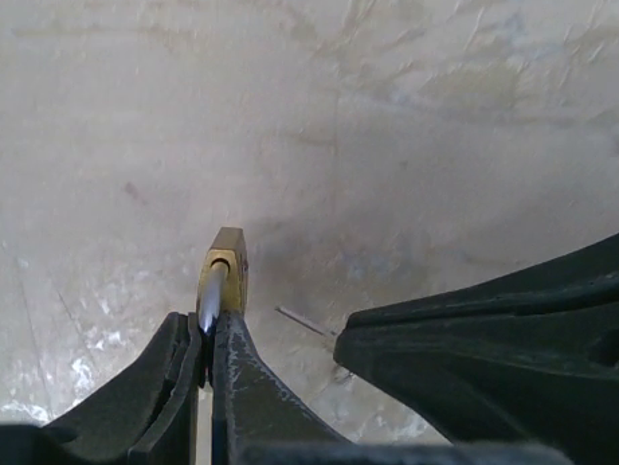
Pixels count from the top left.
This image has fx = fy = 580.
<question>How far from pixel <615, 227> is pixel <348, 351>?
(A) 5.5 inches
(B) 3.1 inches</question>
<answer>A</answer>
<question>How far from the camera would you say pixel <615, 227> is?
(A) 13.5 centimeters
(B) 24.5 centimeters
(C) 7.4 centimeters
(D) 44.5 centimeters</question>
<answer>B</answer>
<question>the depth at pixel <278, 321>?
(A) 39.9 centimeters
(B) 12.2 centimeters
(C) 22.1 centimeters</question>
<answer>C</answer>
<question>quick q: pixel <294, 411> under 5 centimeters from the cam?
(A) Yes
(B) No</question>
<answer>B</answer>
